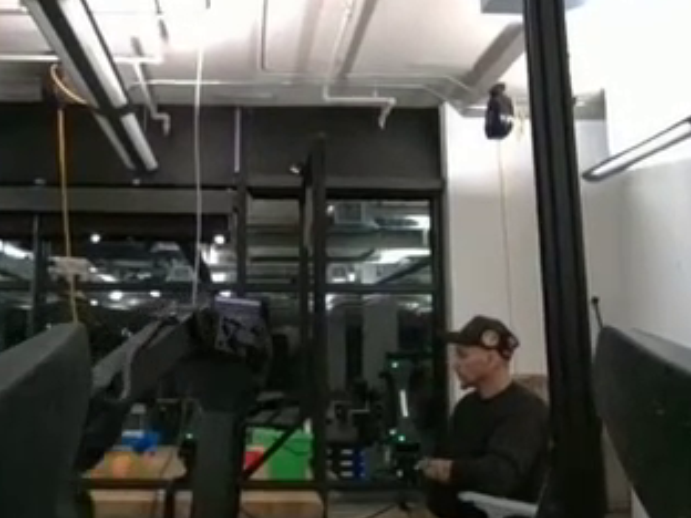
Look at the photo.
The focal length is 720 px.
1. What's the camera's distance to pixel [63, 397]?
Roughly 0.09 m.
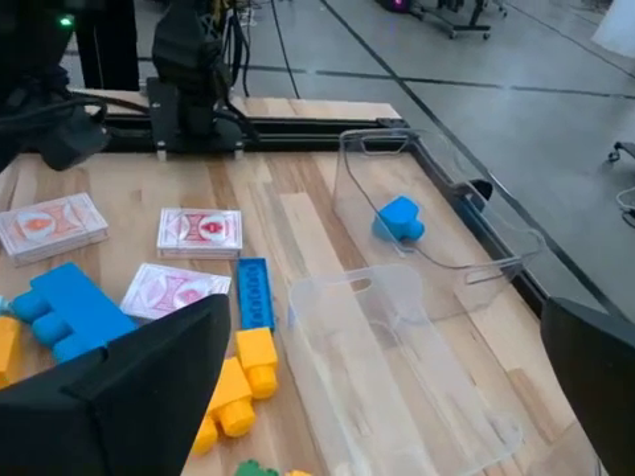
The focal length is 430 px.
2. What's the camera's distance to pixel [267, 267]?
Roughly 0.51 m.
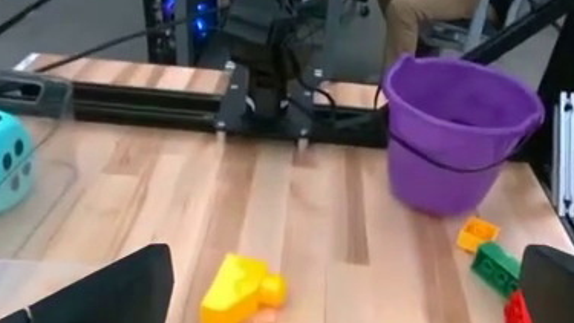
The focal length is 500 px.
3. What's the camera's distance to pixel [360, 58]?
Roughly 2.92 m.
